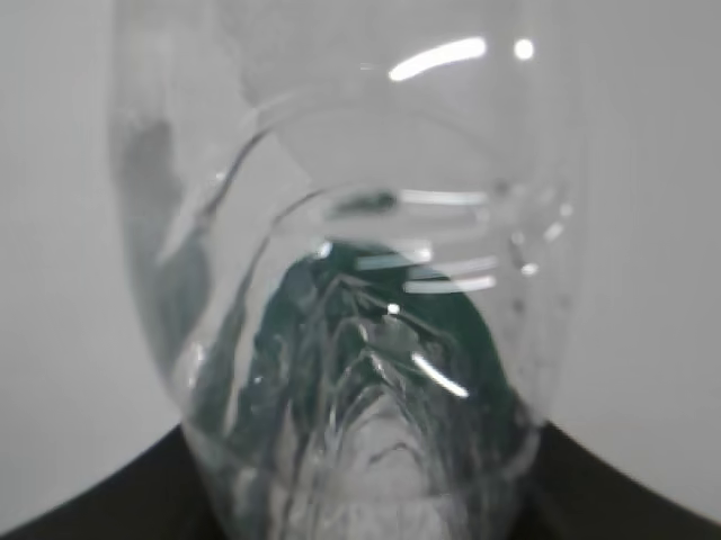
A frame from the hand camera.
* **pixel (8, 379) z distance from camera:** 9.5 inches
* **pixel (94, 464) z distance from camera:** 10.6 inches
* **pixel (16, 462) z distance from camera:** 9.2 inches
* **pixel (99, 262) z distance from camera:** 12.1 inches
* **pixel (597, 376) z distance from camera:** 13.9 inches
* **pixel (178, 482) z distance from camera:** 2.8 inches
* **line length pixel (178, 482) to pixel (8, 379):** 8.5 inches
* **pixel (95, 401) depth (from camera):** 11.0 inches
